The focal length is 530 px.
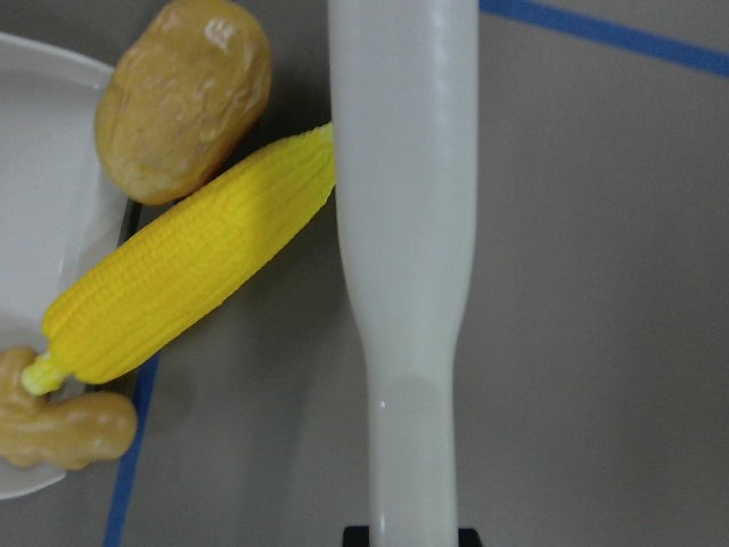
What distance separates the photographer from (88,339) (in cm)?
24.6

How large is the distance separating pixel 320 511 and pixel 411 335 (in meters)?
0.22

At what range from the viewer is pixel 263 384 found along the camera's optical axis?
0.963 feet

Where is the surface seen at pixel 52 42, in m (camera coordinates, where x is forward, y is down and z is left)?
(0.266, -0.116, 0.159)

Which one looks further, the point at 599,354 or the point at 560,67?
the point at 599,354

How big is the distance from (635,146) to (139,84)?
0.760 feet

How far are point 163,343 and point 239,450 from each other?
8.4 centimetres

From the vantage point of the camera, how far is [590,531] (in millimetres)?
300

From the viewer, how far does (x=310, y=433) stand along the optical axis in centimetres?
29.7

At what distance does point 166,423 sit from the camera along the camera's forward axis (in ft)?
0.99

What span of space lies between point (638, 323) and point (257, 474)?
22.6cm

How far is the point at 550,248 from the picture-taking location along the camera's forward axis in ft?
0.90

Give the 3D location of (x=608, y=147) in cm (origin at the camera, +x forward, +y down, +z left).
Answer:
(26.3, -6.2, -12.1)

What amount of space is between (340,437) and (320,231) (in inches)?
4.57

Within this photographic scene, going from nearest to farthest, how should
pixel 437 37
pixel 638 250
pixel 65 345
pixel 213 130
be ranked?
pixel 437 37
pixel 213 130
pixel 65 345
pixel 638 250

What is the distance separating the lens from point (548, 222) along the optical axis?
0.27 metres

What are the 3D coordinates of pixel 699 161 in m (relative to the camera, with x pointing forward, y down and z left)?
(0.262, -0.055, -0.167)

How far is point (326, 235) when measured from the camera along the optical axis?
27.8 centimetres

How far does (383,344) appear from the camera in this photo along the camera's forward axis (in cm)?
12.5

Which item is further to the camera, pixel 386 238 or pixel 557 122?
pixel 557 122

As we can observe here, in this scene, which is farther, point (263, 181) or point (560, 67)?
point (560, 67)

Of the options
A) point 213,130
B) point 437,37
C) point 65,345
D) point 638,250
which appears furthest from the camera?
point 638,250

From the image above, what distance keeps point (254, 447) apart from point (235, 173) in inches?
6.21
